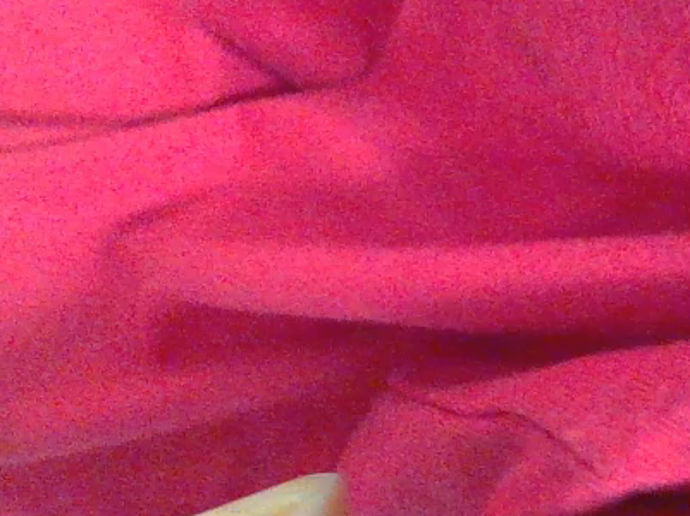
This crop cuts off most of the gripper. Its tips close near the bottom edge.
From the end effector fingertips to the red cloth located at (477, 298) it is 3.4 cm.
